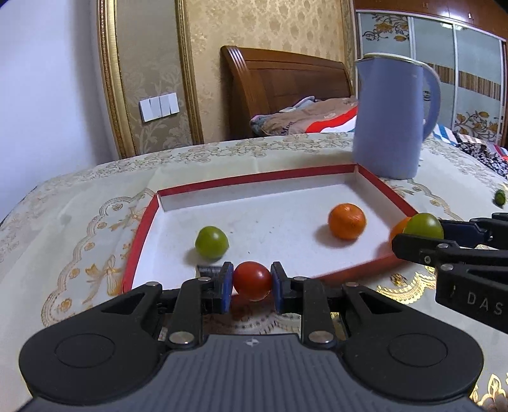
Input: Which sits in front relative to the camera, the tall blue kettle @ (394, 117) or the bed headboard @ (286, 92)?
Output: the tall blue kettle
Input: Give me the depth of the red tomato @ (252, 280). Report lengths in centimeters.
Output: 13.2 cm
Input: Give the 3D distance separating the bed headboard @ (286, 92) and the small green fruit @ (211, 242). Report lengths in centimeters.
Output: 141.7 cm
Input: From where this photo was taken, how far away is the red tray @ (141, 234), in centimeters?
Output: 25.3 cm
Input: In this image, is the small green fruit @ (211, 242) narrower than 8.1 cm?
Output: yep
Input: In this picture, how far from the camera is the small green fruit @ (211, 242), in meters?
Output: 0.240 m
